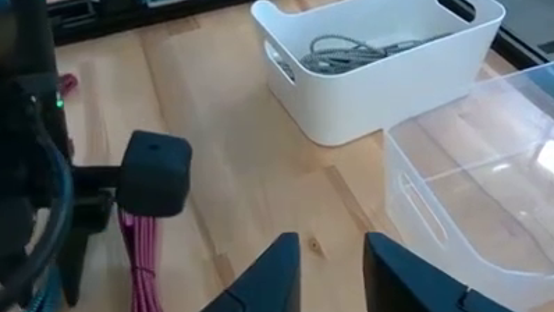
From the camera, the point at <114, 170> is more distant than the point at <220, 311> by 203 mm.
Of the point at <36, 177> and the point at <265, 14>, the lower depth value goes to the point at <36, 177>.
In this image, the depth of the point at <279, 121> is roughly 421 mm.
The point at <465, 48> appears at a camera distance of 372 mm.
From the lens, the point at <447, 176> is about 359 mm away.
